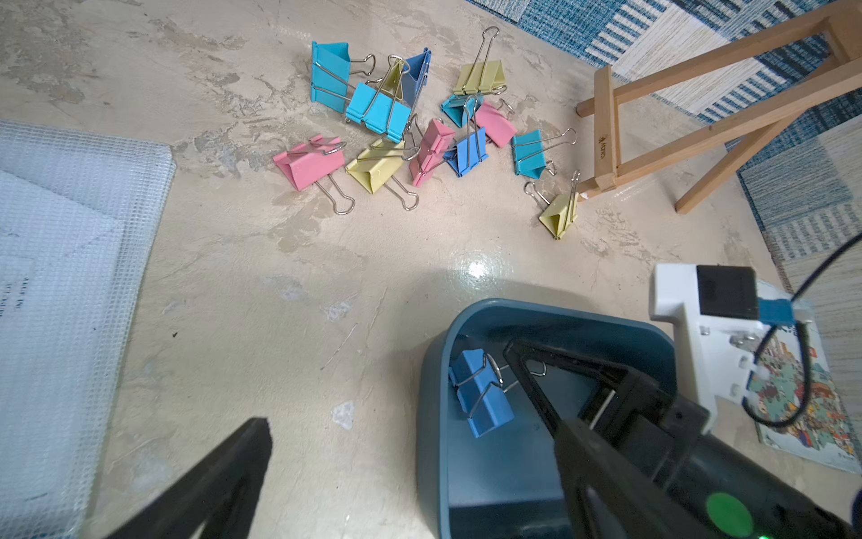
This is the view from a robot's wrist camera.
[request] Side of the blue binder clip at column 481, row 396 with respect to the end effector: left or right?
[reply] right
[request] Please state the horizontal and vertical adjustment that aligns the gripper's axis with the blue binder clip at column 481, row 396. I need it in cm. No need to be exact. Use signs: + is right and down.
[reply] [5, 9]
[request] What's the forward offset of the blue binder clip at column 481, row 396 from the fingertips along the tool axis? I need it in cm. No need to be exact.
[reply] 9
